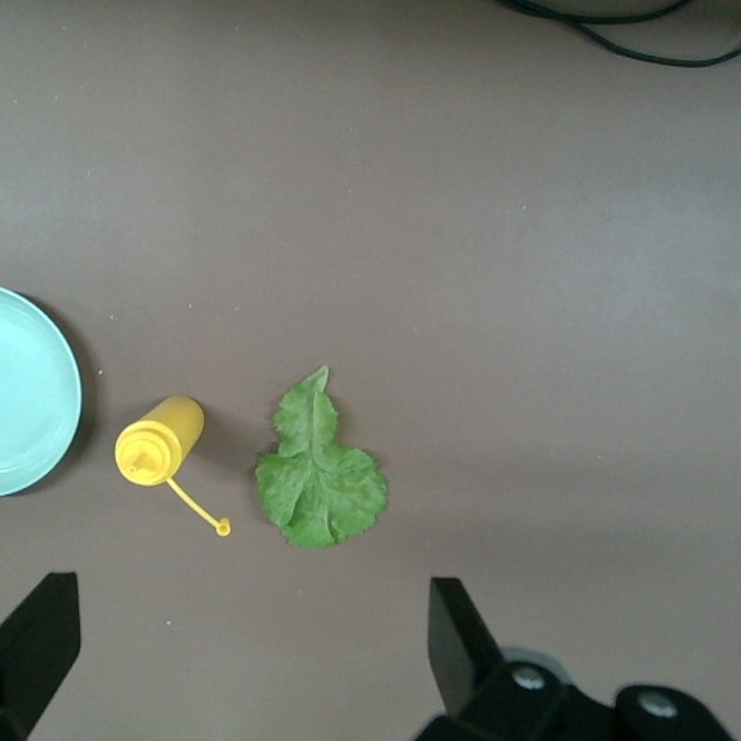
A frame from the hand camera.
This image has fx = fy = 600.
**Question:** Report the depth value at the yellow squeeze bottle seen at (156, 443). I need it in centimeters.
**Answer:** Approx. 41.6 cm.

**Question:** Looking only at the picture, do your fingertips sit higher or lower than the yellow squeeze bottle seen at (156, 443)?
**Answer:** Lower.

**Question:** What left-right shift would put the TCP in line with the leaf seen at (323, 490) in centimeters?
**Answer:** Right by 3.7 cm.

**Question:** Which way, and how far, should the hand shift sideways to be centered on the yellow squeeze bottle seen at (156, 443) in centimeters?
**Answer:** Left by 8.6 cm.

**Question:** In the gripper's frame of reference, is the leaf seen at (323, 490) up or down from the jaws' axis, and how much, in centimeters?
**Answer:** Down by 9.5 cm.

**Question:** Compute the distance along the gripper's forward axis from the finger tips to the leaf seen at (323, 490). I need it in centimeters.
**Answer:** Approx. 38.8 cm.

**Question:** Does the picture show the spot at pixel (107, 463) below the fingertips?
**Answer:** No.

